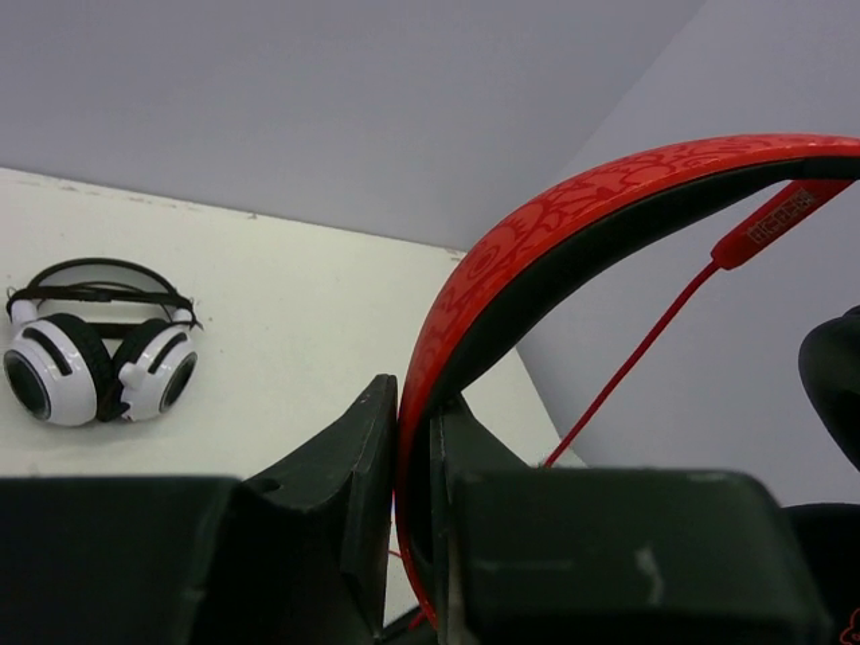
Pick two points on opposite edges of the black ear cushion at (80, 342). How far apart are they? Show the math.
Physical span ≈ 7.6 cm
Endpoints: (62, 313), (110, 387)
Span in pixels = √((110 − 62)² + (387 − 313)²) = 88 px
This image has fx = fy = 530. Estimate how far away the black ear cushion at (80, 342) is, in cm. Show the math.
Depth = focal length × physical span / span in pixels = 530 × 7.6 / 88 = 45.8 cm
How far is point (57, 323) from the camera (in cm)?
43.9
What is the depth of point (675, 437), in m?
0.77
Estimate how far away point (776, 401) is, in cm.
67.5
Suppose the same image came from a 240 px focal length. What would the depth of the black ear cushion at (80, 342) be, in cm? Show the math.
Depth = focal length × physical span / span in pixels = 240 × 7.6 / 88 = 20.7 cm
